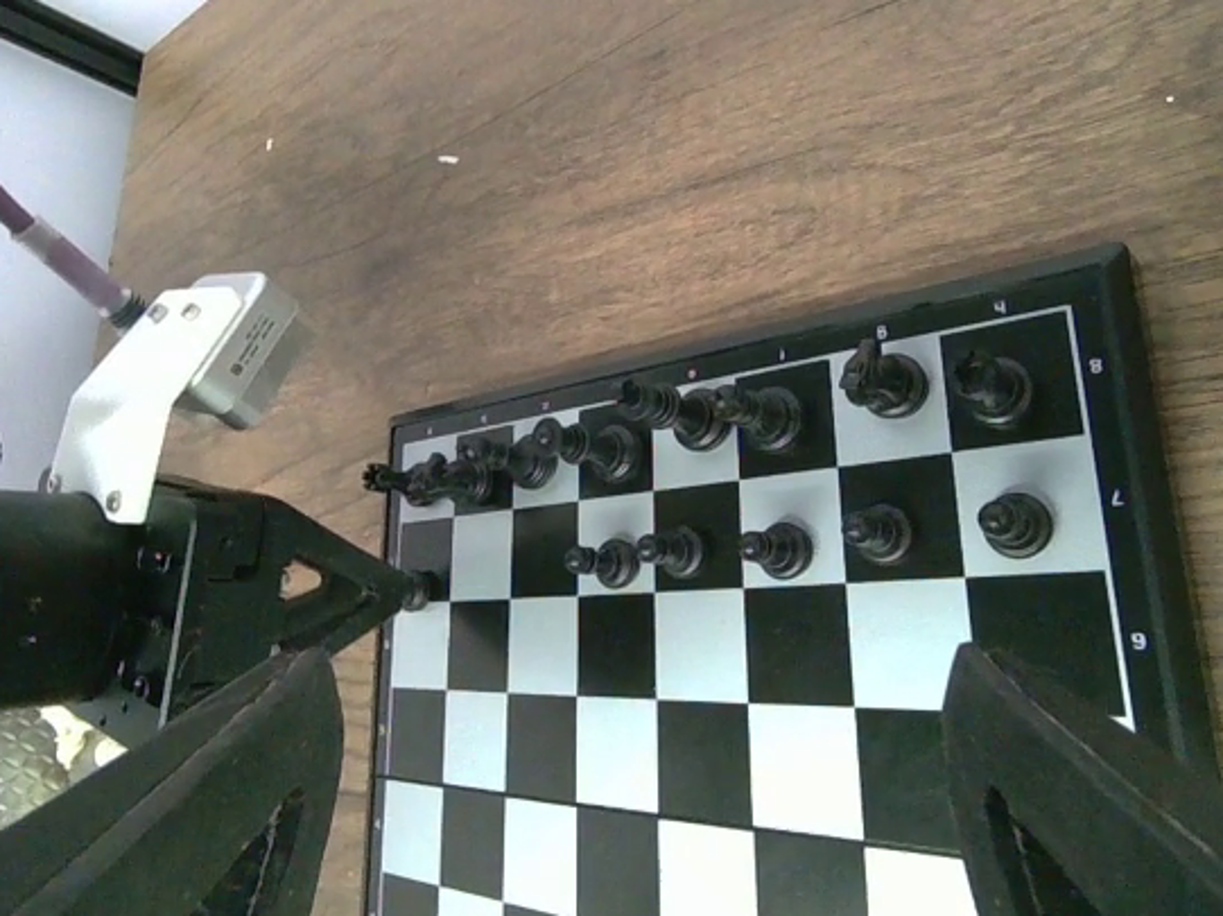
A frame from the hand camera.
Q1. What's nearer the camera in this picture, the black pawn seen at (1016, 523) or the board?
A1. Going with the black pawn.

